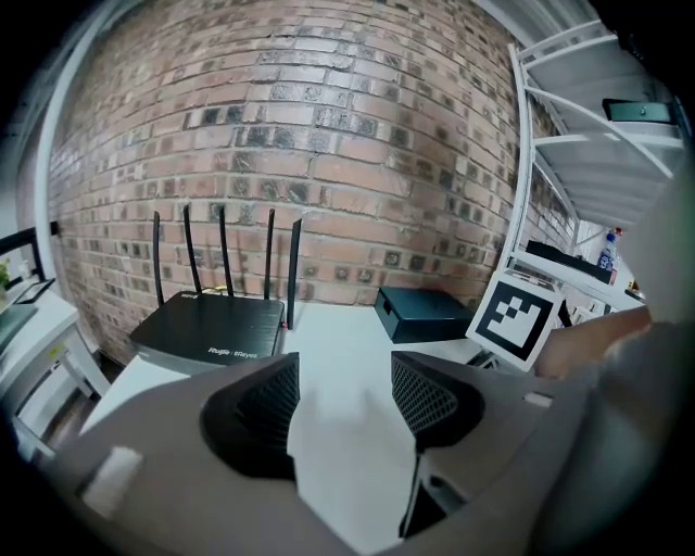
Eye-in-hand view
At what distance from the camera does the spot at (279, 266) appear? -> about 387 millimeters
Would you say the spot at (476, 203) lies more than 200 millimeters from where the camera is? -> yes
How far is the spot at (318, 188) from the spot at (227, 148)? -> about 242 millimeters
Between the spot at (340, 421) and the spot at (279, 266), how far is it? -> about 342 millimeters
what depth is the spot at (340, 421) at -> about 168 millimeters
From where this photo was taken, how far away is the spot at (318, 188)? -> about 338 millimeters
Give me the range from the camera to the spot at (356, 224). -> about 378 millimeters
